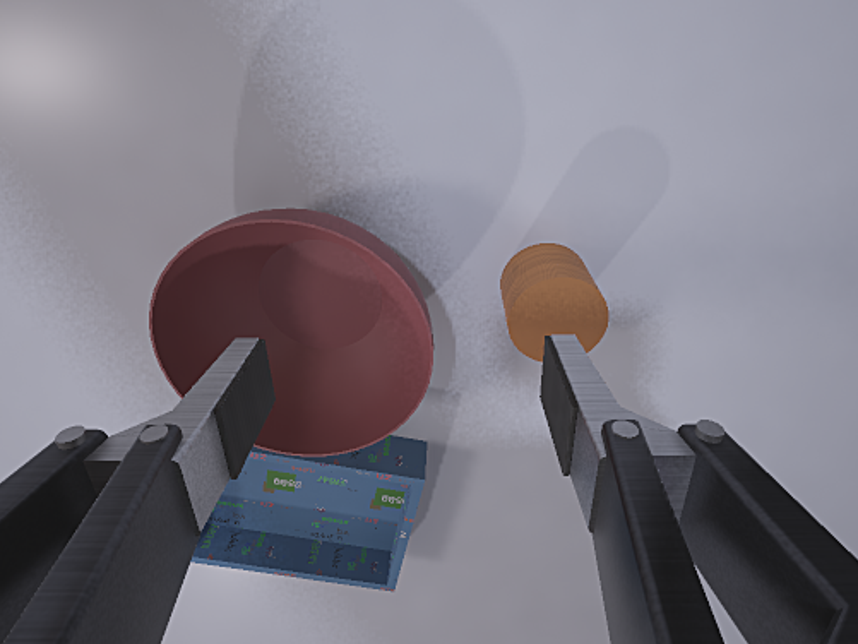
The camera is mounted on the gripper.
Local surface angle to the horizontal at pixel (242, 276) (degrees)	40
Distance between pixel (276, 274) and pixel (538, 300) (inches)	4.3
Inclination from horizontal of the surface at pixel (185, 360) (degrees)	81
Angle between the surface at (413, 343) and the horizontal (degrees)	59
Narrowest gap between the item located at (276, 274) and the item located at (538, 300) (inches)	1.1
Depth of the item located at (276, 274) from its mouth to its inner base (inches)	1.7
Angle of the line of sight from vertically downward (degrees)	31
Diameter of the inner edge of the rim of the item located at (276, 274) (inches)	3.9
